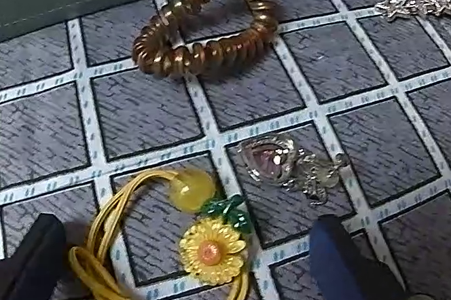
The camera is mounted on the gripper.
> Pick the farther one: the heart charm or the silver clip. Reply in plain English.
Measured from the camera, the farther of the heart charm and the silver clip is the silver clip.
> How long is the heart charm from one end to the other? Reply in plain English.
At full length, the heart charm measures close to 3.4 centimeters.
